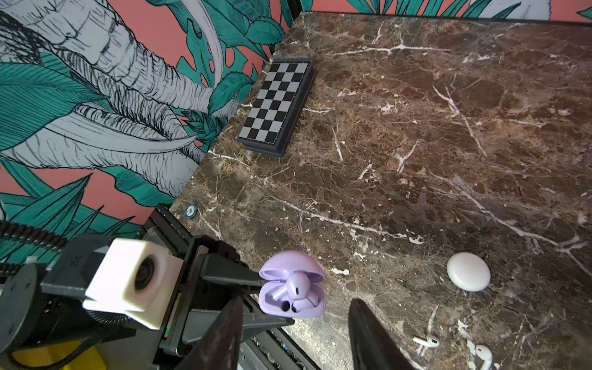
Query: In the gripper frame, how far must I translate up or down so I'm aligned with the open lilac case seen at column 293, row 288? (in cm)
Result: You'd move 3 cm down.
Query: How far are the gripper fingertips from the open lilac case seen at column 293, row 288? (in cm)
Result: It's 5 cm.
